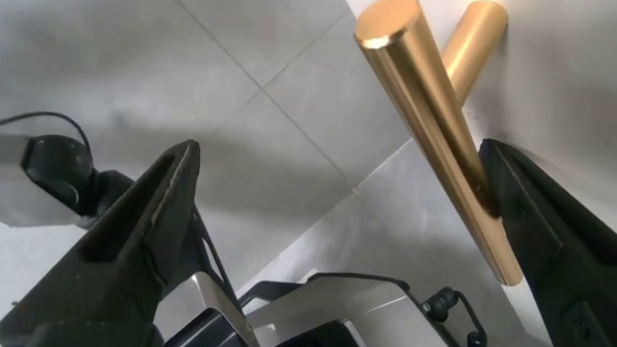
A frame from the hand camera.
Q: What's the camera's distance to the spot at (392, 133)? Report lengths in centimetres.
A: Measured from the camera, the spot at (392, 133) is 88 centimetres away.
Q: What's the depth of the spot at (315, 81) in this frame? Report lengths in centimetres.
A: Along the camera's viewing axis, the spot at (315, 81) is 72 centimetres out.
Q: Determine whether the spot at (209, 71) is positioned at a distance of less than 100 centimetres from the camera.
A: Yes.
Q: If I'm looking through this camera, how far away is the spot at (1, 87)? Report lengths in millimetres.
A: The distance from the camera to the spot at (1, 87) is 537 millimetres.
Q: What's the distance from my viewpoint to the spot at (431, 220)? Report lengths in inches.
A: The estimated depth of the spot at (431, 220) from the camera is 32 inches.
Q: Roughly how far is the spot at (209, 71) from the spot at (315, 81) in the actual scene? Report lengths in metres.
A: The distance from the spot at (209, 71) to the spot at (315, 81) is 0.20 metres.
